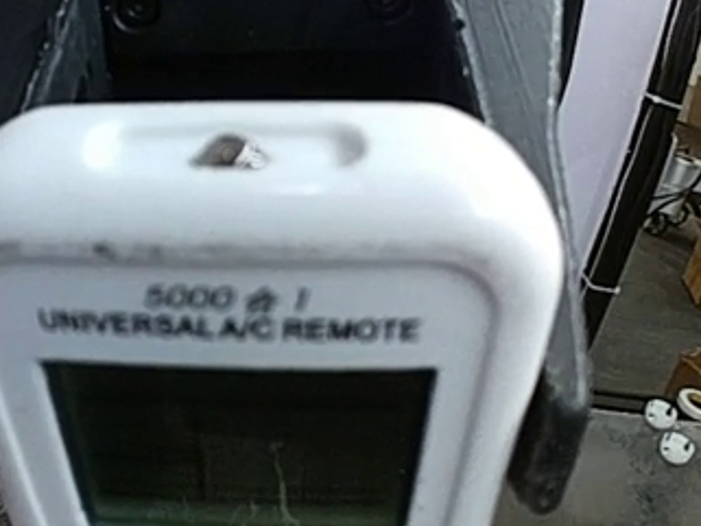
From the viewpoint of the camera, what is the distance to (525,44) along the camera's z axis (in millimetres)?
86

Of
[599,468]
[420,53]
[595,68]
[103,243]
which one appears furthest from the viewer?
[599,468]

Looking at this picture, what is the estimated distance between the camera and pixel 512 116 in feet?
0.26

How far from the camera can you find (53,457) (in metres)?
0.06

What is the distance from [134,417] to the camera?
58mm

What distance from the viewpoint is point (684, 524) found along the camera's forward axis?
68.6cm

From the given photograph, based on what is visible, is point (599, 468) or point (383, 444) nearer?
point (383, 444)

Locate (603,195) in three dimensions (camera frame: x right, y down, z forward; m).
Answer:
(0.264, -0.065, 0.748)

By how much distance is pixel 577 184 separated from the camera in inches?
29.19

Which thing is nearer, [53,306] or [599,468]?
[53,306]

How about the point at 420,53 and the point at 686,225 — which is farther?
the point at 686,225

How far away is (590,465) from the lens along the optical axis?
2.462 feet

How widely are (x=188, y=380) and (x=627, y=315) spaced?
10.785 feet

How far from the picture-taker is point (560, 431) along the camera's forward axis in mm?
61

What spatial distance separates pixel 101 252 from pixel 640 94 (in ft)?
2.43

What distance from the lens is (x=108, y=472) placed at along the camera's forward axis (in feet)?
0.20

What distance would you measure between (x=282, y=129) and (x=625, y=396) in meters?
0.93

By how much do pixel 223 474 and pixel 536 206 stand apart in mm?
34

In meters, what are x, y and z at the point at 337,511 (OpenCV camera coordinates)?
(-0.001, 0.022, 0.064)

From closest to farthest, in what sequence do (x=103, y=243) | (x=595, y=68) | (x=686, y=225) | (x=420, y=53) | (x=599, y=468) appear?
1. (x=103, y=243)
2. (x=420, y=53)
3. (x=595, y=68)
4. (x=599, y=468)
5. (x=686, y=225)

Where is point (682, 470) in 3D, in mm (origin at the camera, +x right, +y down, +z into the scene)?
(376, 235, 772)

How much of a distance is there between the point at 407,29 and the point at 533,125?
0.04 m
